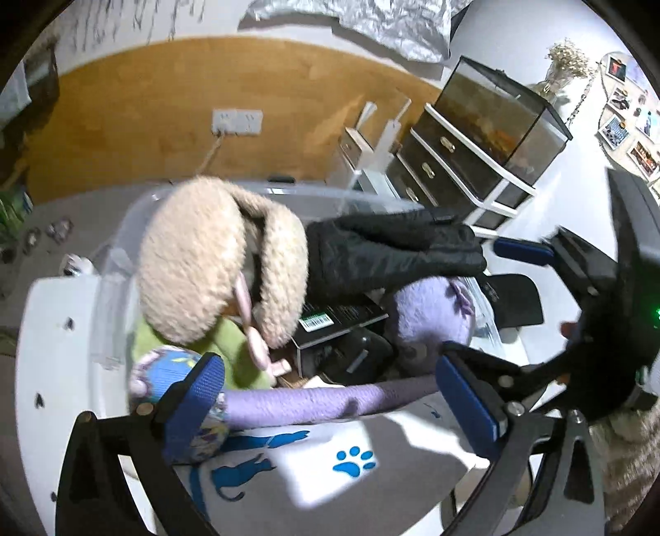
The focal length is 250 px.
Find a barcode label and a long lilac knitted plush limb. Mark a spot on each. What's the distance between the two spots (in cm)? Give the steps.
Barcode label: pixel (321, 320), depth ≈ 24.1 cm
Long lilac knitted plush limb: pixel (255, 408), depth ≈ 14.8 cm
Difference in the image plane ≈ 6.3 cm
Depth difference = 24.1 − 14.8 = 9.3 cm
Total distance = √(difference in the image plane² + depth difference²) = √(6.3² + 9.3²) = 11.2 cm
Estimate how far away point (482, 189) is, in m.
0.452
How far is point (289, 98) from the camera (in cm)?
66.6
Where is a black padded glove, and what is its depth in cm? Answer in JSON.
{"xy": [358, 254], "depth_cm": 24.8}
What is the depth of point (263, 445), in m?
0.124
